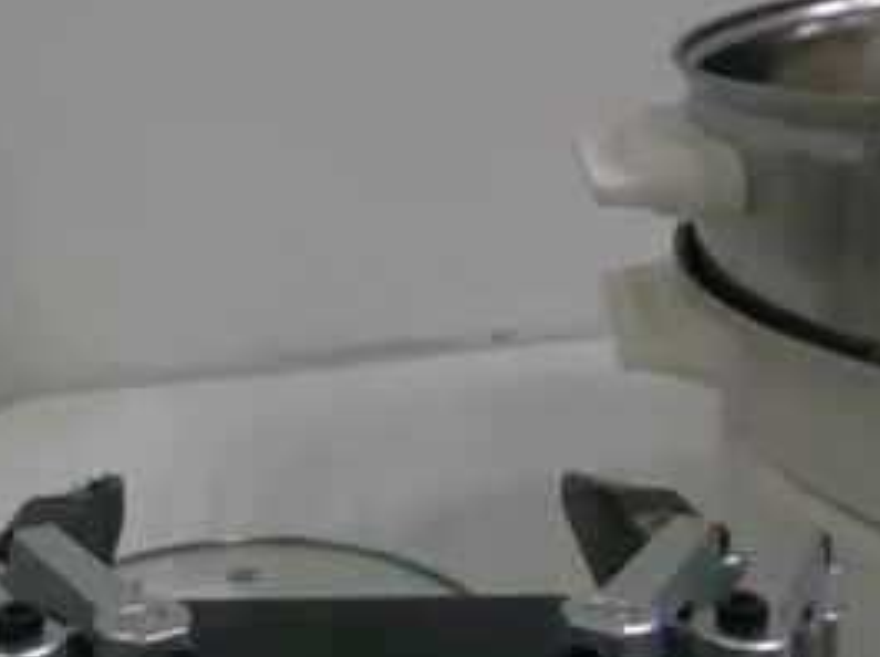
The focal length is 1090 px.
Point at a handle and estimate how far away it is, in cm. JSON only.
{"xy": [659, 167], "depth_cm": 33.5}
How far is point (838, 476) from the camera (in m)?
0.32
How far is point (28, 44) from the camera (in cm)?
68.9
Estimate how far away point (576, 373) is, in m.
0.65
